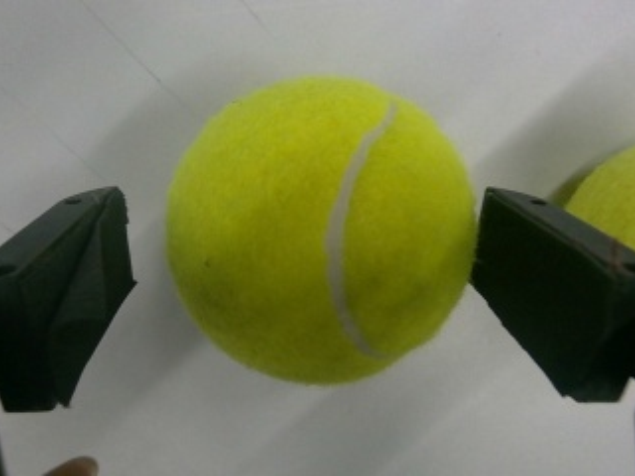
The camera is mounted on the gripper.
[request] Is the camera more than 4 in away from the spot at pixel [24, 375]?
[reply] No.
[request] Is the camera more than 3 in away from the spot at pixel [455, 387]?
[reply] Yes.
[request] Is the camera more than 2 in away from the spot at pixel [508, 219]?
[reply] Yes.
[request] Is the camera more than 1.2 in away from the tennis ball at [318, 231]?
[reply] Yes.
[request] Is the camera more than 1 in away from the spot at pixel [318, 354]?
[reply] Yes.
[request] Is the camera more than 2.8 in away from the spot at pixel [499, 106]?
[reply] Yes.
